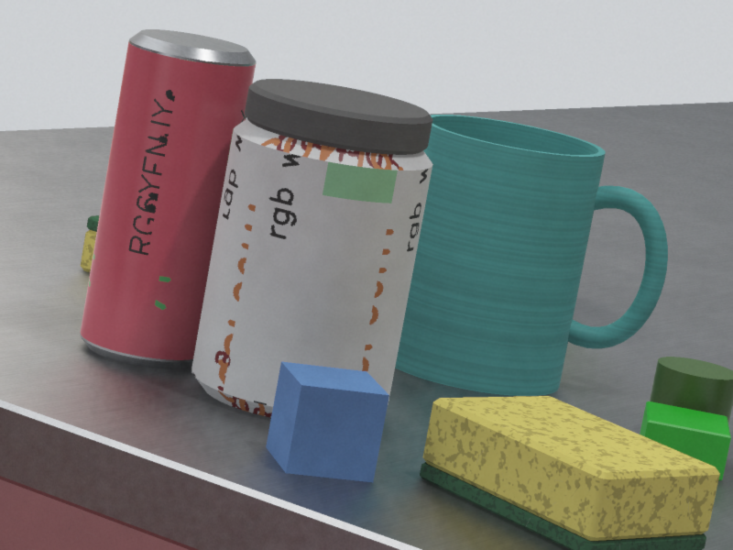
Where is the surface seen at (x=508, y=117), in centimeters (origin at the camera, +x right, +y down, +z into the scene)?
(10.4, -11.4, 223.2)

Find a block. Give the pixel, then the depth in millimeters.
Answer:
[689, 433], 1249 millimeters

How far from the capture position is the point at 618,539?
3.643 ft

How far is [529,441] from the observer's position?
1125mm

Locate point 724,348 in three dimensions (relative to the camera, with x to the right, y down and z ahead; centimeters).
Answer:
(17.8, 3.7, 152.7)

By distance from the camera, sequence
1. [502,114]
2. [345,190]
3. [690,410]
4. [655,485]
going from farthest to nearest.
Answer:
[502,114] → [690,410] → [345,190] → [655,485]

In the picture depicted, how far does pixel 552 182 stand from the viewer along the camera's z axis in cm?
132.0

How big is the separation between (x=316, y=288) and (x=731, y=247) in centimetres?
67.7

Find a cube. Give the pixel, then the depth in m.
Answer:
[327,422], 1.141 m

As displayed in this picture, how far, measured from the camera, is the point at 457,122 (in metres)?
1.38

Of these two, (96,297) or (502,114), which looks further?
(502,114)

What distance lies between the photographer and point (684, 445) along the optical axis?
1.25 m

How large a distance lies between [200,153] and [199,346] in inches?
3.11

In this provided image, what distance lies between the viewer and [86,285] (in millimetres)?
1403

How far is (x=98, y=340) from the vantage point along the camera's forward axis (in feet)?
4.16

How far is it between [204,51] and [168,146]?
0.135ft

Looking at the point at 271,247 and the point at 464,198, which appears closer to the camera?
the point at 271,247

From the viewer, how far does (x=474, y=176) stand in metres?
1.32

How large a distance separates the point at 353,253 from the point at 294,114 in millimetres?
59
